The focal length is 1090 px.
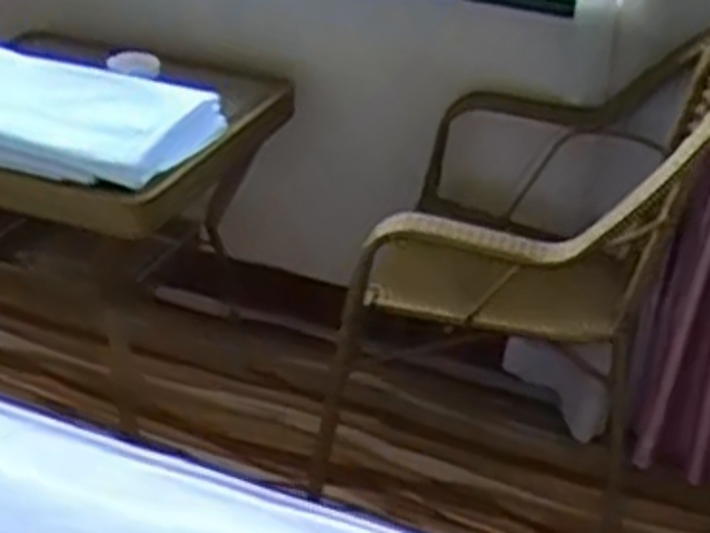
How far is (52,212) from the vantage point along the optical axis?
6.122 feet

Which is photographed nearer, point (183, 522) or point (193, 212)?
point (183, 522)

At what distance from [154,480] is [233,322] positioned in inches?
46.72

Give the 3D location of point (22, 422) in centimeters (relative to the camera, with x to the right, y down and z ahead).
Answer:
(-37.0, 17.4, 121.9)

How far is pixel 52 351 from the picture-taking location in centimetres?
219.8

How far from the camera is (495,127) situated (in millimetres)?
2002

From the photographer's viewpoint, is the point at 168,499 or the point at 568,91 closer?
the point at 168,499

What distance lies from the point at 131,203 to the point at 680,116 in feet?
3.03

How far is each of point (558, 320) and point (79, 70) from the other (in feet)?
3.36

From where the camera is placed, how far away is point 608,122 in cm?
195.6

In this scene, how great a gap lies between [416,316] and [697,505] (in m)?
0.73

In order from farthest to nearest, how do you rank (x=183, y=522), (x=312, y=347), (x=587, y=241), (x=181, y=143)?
(x=312, y=347) → (x=181, y=143) → (x=587, y=241) → (x=183, y=522)

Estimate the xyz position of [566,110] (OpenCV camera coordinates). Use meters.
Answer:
(0.391, -0.288, 1.997)

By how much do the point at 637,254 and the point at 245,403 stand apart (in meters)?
1.03

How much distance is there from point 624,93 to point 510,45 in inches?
10.36

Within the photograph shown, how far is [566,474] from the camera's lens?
6.425 ft

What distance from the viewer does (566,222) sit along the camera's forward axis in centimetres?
202.2

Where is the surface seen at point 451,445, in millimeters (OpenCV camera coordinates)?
(176, 327, 1980)

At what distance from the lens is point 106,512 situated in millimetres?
1099

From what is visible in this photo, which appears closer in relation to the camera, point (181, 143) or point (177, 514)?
point (177, 514)

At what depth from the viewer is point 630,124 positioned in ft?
6.28

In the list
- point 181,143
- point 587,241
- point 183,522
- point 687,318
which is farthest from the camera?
point 687,318

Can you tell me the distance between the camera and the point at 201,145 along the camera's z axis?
177.4cm
